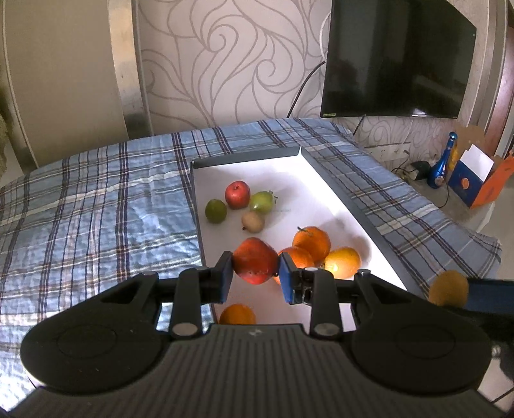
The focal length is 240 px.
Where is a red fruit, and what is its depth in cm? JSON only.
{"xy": [254, 260], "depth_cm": 13.8}
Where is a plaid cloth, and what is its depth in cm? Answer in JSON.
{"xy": [95, 218], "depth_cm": 29.3}
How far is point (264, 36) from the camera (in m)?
0.51
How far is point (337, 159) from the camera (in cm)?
41.9
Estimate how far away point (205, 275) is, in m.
0.10
